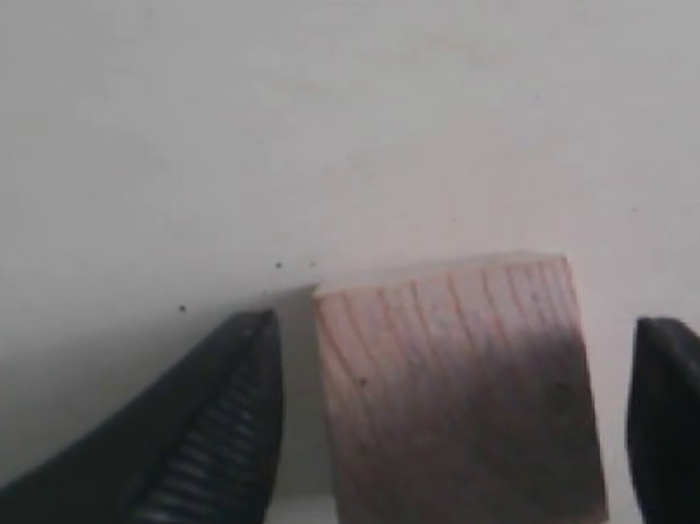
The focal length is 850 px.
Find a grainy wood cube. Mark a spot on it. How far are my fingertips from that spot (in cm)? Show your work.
Where the fingertips would meet: pixel (469, 377), depth ~ 12.0 cm
Grainy wood cube: pixel (457, 380), depth ~ 10.8 cm
Forward = object depth - fingertip depth = 10.8 - 12.0 = -1.2 cm
Right of the fingertips ~ -0.2 cm
Down from the fingertips ~ -0.3 cm
Distance = sqrt(forward**2 + right**2 + down**2) = sqrt((-1.2)**2 + (-0.2)**2 + (-0.3)**2) = 1.3 cm
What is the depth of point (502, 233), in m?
0.167
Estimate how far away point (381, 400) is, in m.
0.106
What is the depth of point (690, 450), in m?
0.095
